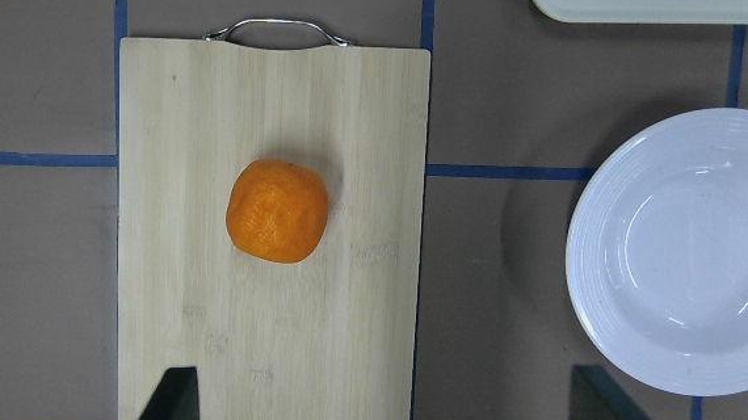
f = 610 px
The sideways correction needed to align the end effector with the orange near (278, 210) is 50 millimeters left.
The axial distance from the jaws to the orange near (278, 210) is 255 millimeters.
